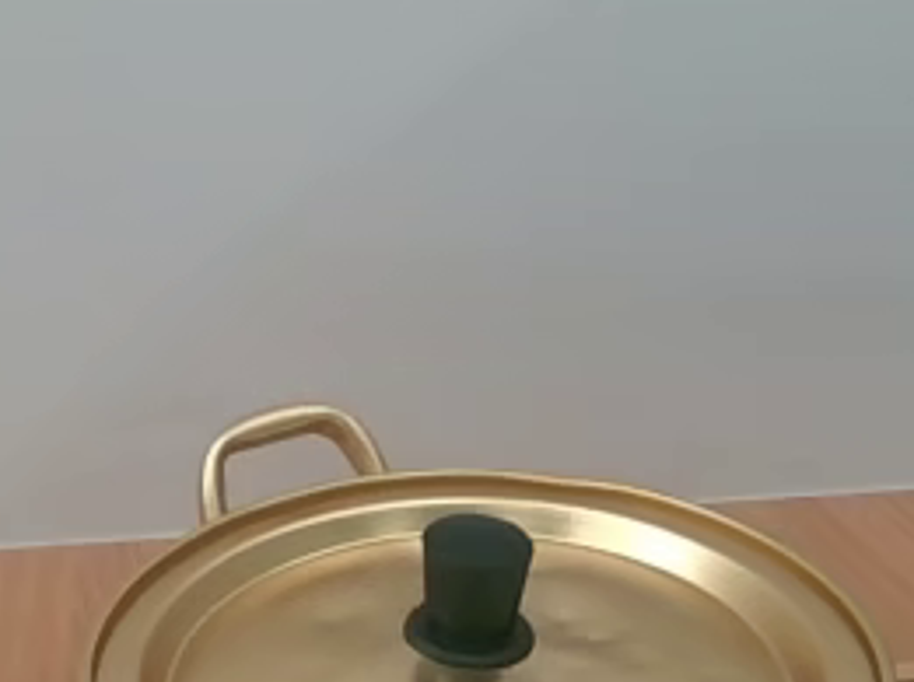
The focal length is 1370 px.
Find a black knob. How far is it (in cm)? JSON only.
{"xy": [467, 624], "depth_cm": 28.5}
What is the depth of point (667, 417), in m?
0.50
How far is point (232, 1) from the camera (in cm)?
41.9
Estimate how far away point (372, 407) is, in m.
0.49
